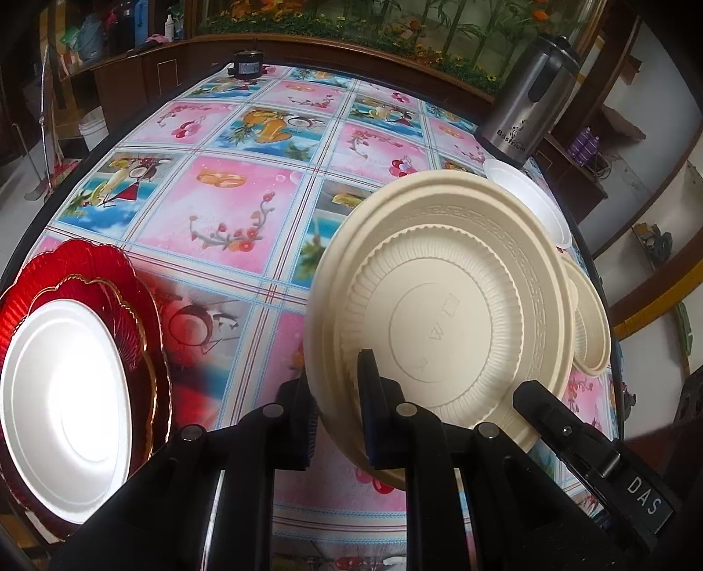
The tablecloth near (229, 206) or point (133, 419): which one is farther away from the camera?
The tablecloth near (229, 206).

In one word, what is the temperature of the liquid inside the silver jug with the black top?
The photo can't show that; I can't tell the temperature inside the jug, or even whether it holds any liquid.

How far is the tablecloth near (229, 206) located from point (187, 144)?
13.8 centimetres.

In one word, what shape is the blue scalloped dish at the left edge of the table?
The scalloped dish at the left is red, not blue; its shape is round.

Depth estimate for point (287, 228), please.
22.3 centimetres.

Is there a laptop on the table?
No, there is no laptop on the table.

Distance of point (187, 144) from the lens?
25.9 centimetres.

